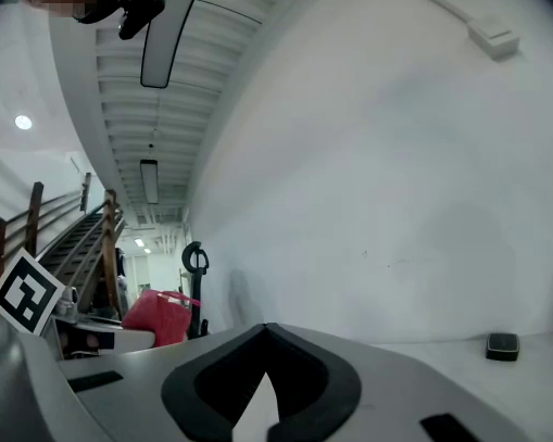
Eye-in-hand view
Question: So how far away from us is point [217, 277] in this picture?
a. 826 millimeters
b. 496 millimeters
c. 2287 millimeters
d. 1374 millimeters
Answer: d. 1374 millimeters

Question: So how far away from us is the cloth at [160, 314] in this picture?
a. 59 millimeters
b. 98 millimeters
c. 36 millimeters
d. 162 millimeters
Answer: d. 162 millimeters

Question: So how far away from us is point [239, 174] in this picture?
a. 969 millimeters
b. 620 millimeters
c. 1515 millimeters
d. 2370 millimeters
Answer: a. 969 millimeters

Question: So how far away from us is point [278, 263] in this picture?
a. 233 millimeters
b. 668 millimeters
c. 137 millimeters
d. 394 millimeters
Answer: b. 668 millimeters

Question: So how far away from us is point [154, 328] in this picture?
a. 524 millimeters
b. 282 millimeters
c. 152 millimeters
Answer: c. 152 millimeters

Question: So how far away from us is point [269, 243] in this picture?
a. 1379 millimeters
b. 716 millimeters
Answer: b. 716 millimeters

